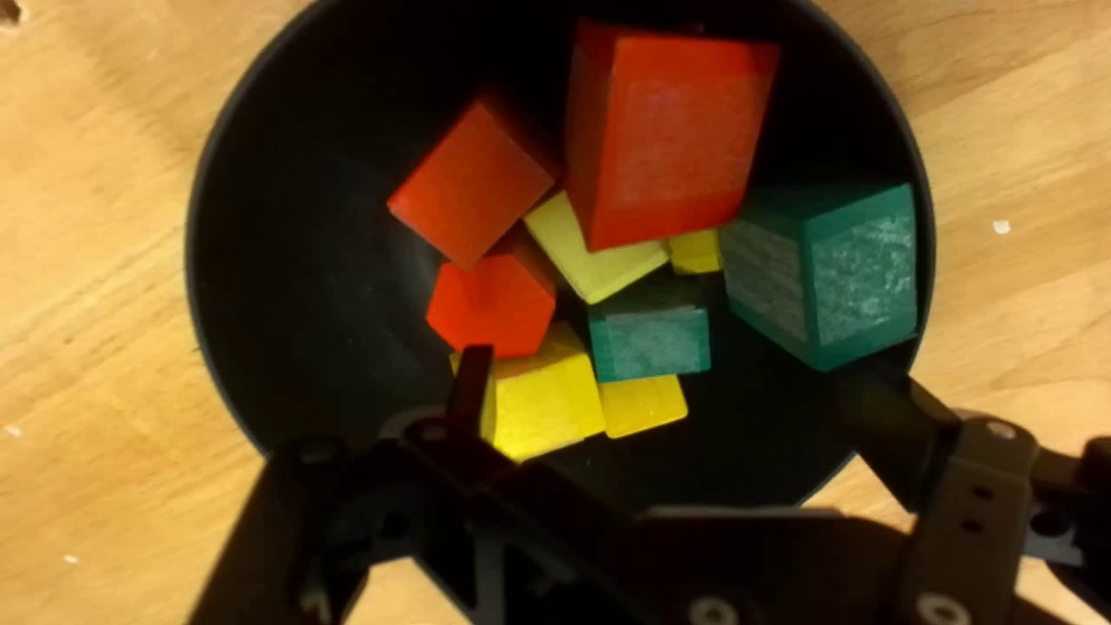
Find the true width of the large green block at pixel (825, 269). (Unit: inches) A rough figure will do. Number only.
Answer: 2
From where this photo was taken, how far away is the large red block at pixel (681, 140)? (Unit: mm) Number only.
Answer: 137
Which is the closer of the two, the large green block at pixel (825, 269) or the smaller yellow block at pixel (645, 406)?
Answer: large green block
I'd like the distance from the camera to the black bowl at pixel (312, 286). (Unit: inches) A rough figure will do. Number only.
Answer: 7
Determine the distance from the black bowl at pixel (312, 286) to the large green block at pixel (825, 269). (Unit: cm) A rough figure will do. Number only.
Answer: 13
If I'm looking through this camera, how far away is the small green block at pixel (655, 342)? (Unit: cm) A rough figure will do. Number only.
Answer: 19
